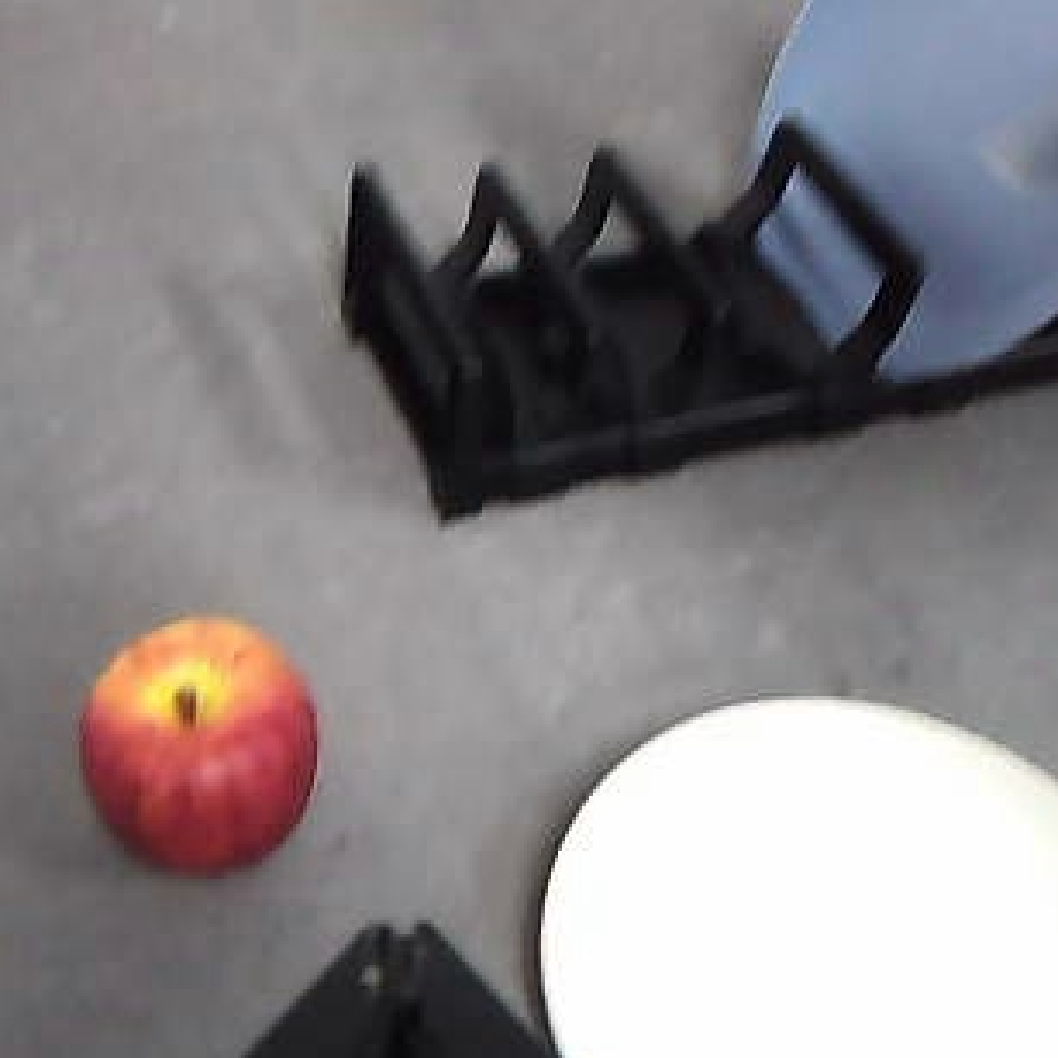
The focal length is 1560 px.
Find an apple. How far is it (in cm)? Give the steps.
Location: (194, 742)
Edge pixels: (198, 618), (198, 877)
Size in pixels = 877 - 618 = 259 px
Physical size ≈ 7.8 cm
Distance = focal length * physical size / size in pixels = 1560 * 7.8 / 259 = 47.0 cm
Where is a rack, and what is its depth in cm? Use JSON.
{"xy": [615, 387], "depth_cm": 60.5}
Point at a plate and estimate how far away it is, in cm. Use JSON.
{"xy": [887, 987], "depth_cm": 48.2}
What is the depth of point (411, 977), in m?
0.118
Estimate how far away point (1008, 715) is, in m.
0.559
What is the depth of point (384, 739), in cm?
53.3
